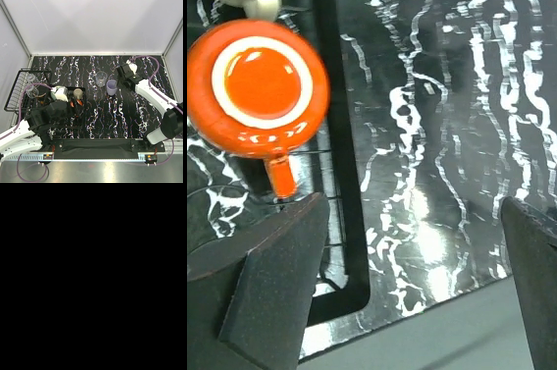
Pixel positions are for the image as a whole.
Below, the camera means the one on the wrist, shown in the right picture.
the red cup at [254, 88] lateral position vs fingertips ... Left by 8.8 centimetres
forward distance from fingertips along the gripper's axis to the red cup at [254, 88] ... 7.9 centimetres
